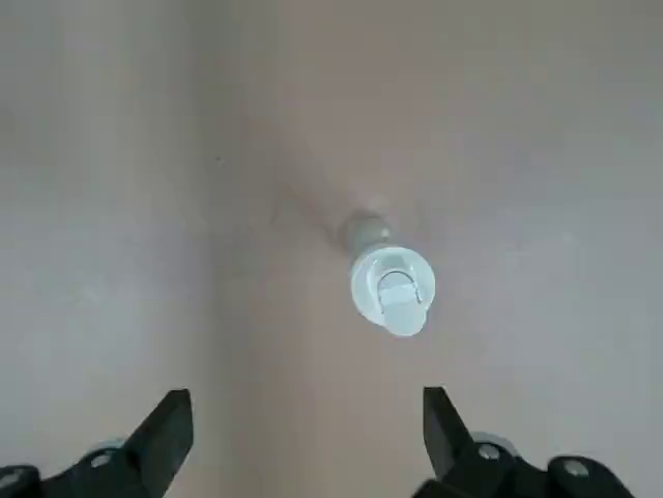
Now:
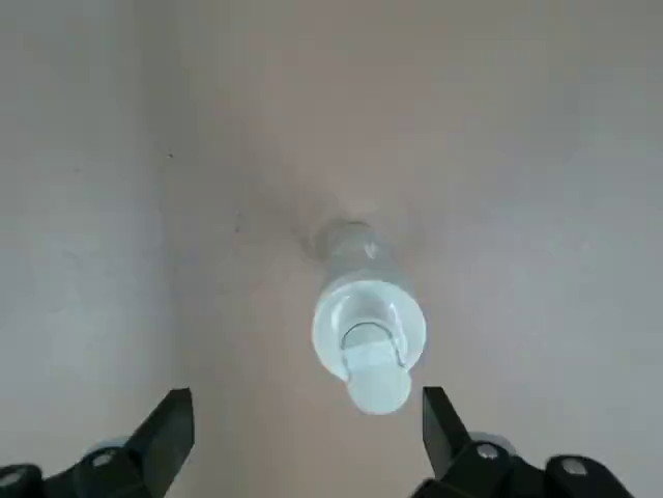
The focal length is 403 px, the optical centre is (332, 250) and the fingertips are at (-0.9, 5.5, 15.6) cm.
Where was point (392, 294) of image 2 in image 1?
[410, 256]
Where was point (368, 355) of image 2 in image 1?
[396, 294]
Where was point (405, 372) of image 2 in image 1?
[422, 309]
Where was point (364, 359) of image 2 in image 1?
[393, 297]
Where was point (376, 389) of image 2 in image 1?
[402, 319]
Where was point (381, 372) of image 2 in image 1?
[406, 308]
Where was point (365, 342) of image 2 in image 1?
[394, 285]
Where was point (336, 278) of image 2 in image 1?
[364, 250]
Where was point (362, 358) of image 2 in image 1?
[392, 296]
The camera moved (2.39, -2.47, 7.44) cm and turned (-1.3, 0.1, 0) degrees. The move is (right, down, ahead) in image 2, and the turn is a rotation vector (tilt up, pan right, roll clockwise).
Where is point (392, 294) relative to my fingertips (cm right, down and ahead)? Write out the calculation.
Same point in image 1: (410, 256)
Lens distortion: small
Corrected for the turn = (410, 256) rotated by (1.3, -0.1, 0) degrees = (409, 247)
Parallax in y = 247 - 294 = -47 px
Pixels from centre = 247 - 250 = -3 px
Depth = (focal length * move down - pixels from centre * move ahead) / parallax = (403 * (-2.47) - (-3) * 7.44) / (-47) = (-995.41 - (-22.32)) / (-47) = -973.09 / (-47) = 20.7 cm
Right of the camera = (x - centre x) * depth / focal length = (392 - 332) * 20.7 / 403 = 3.1 cm
Down from the camera = (y - centre y) * depth / focal length = (294 - 250) * 20.7 / 403 = 2.3 cm
Offset = (right, down, depth) - fingertips = (3.1, 2.3, 20.7) - (-0.9, 5.5, 15.6) = (4.0, -3.2, 5.1) cm
Between the fingers? no
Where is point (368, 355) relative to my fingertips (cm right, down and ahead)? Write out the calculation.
Same point in image 1: (396, 294)
Lens distortion: small
Corrected for the turn = (396, 294) rotated by (1.3, -0.1, 0) degrees = (395, 285)
Parallax in y = 285 - 355 = -70 px
Pixels from centre = 285 - 250 = 35 px
Depth = (focal length * move down - pixels from centre * move ahead) / parallax = (403 * (-2.47) - 35 * 7.44) / (-70) = (-995.41 - 260.4) / (-70) = -1255.81 / (-70) = 17.9 cm
Right of the camera = (x - centre x) * depth / focal length = (368 - 332) * 17.9 / 403 = 1.6 cm
Down from the camera = (y - centre y) * depth / focal length = (355 - 250) * 17.9 / 403 = 4.7 cm
Offset = (right, down, depth) - fingertips = (1.6, 4.7, 17.9) - (-0.9, 5.5, 15.6) = (2.5, -0.8, 2.3) cm
Between the fingers? no
